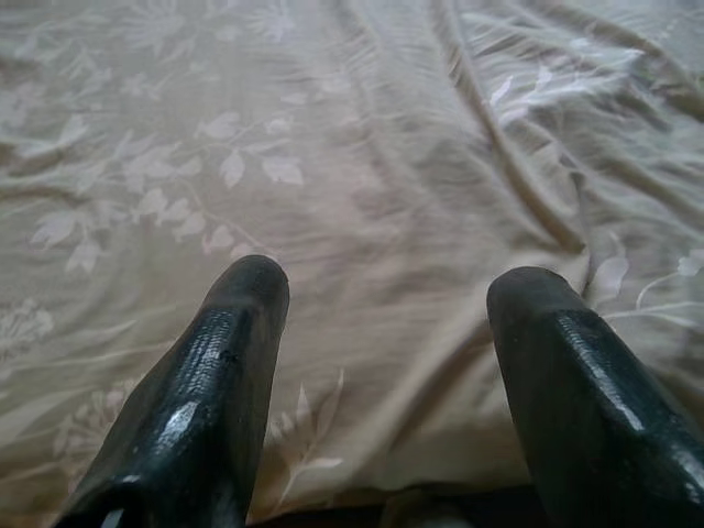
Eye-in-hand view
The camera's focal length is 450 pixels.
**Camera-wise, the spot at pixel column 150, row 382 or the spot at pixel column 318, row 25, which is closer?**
the spot at pixel column 150, row 382

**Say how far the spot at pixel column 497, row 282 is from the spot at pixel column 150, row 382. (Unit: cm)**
7.6 centimeters

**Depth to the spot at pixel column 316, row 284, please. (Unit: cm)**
32.0 centimeters

